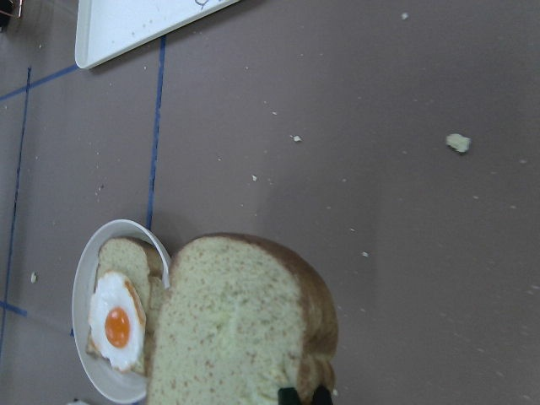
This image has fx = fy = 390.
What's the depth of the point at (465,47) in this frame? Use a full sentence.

From the viewpoint of this photo, the point at (465,47) is 274 mm away.

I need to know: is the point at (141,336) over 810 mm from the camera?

No

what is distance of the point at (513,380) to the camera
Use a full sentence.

The distance from the camera to the point at (513,380) is 239 mm.

